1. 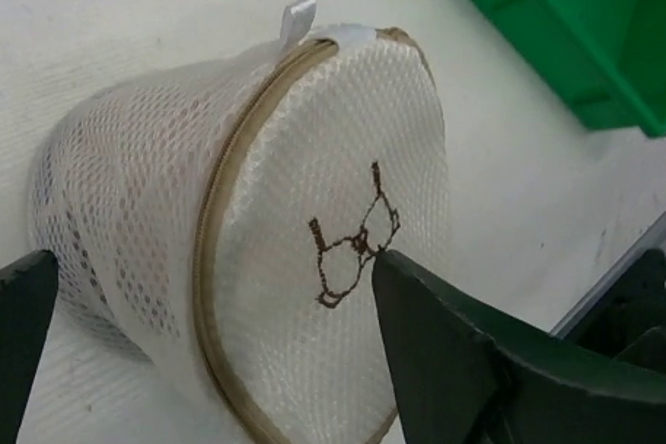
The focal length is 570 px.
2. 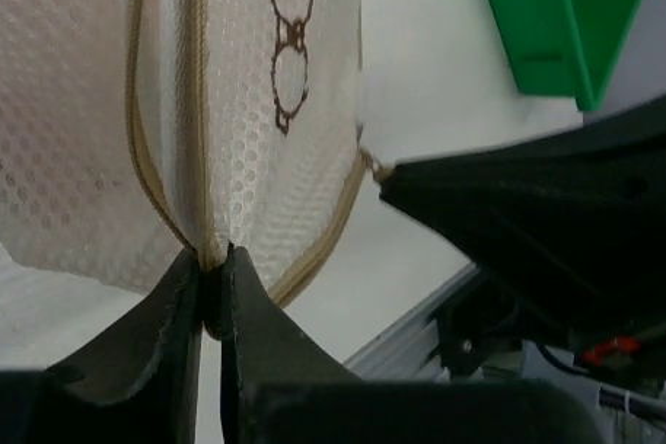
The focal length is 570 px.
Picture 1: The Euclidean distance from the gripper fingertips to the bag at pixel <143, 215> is 4.8 cm.
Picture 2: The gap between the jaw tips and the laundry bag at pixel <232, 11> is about 6.2 cm.
